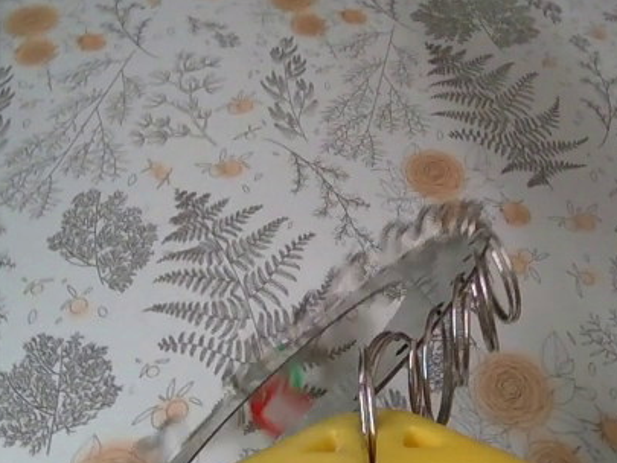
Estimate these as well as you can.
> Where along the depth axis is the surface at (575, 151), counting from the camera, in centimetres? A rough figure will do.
~40 cm
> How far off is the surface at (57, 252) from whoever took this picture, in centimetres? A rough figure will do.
~35 cm
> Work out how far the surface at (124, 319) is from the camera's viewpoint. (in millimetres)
~321 mm
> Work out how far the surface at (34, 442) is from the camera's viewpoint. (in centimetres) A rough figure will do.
~28 cm
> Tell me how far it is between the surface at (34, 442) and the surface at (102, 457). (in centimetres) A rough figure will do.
~3 cm
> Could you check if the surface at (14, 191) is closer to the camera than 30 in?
yes
